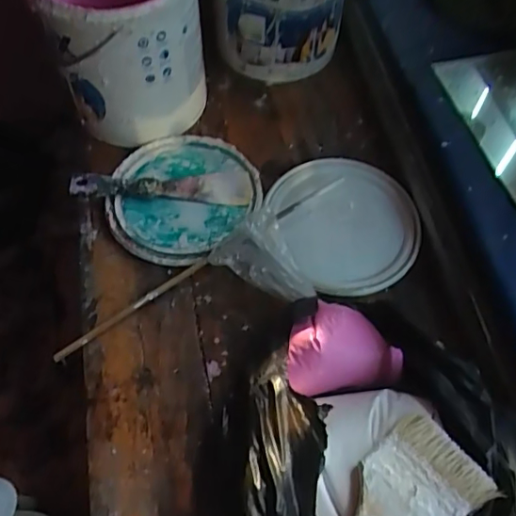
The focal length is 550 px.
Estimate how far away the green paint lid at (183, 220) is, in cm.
63.6
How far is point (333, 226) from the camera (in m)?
0.618
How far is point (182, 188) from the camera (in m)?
0.623
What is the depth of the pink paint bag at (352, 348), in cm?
49.8
